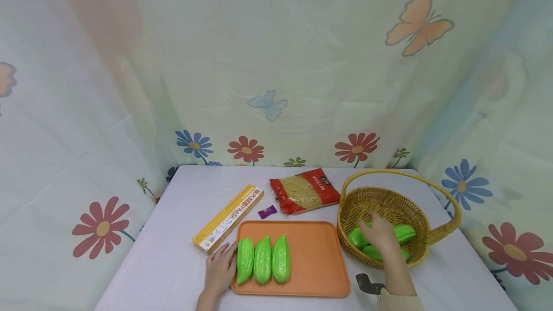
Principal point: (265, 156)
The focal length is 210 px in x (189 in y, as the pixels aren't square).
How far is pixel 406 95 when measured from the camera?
24.22 inches

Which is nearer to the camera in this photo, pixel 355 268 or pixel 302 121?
pixel 355 268

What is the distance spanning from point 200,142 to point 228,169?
0.622 feet

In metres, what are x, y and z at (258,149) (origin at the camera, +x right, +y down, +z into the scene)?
(-0.027, -0.031, 0.817)

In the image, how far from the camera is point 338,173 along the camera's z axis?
2.911ft

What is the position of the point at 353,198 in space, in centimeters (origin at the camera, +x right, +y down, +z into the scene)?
(29.3, 15.6, 68.7)

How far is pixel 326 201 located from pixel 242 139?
15.49 inches

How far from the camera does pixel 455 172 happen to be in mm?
655

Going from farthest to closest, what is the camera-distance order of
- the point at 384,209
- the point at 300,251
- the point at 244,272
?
the point at 384,209, the point at 300,251, the point at 244,272

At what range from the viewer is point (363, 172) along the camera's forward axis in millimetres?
514

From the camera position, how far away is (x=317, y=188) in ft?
2.400

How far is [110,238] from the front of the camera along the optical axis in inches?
23.17

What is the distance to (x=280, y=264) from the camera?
1.738 feet

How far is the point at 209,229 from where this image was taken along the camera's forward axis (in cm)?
63.3

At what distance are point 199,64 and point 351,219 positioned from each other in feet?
2.281

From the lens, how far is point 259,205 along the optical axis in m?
0.725

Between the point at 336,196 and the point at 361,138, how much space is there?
0.244 m

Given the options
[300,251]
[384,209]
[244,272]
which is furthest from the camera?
[384,209]

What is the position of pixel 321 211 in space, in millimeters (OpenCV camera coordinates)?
(193, 211, 703)

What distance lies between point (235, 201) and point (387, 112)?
59.8cm

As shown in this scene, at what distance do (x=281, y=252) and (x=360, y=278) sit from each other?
0.195 m

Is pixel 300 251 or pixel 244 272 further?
pixel 300 251
